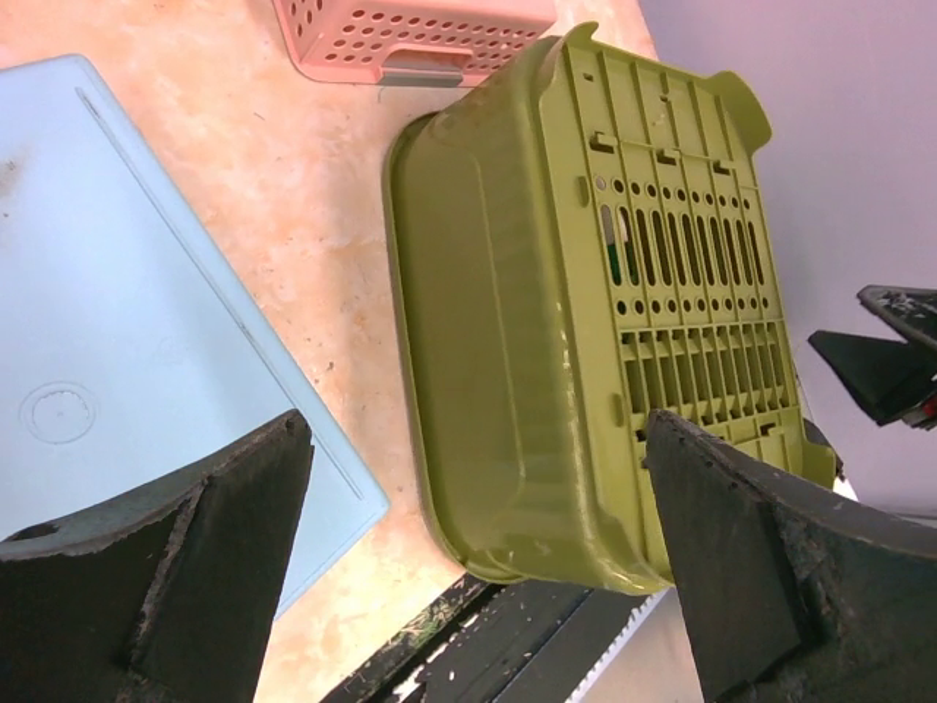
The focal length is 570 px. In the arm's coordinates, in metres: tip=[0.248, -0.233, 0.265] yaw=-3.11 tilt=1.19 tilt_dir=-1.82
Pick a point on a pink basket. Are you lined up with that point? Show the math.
Pink basket: at (417, 43)
Spot straight below the gripper: (248, 460)
Gap right in the image ≈ 0.079 m
Gap up in the image ≈ 0.303 m
Image right, in the arm's axes = (cos(yaw), sin(yaw)) = (cos(-3.11), sin(-3.11)) = (-1.000, -0.032)
Image up, in the arm's axes = (-sin(yaw), cos(yaw)) = (0.032, -1.000)
Move = gap right × image right + gap up × image up = 0.079 × (-1.000, -0.032) + 0.303 × (0.032, -1.000) = (-0.069, -0.306) m
New position = tip + move = (0.248, -0.233) + (-0.069, -0.306) = (0.179, -0.539) m
Distance to move = √((-0.069)² + (-0.306)²) = 0.314 m
Lined up (within 0.02 m)? 0.314 ≥ 0.02, so no
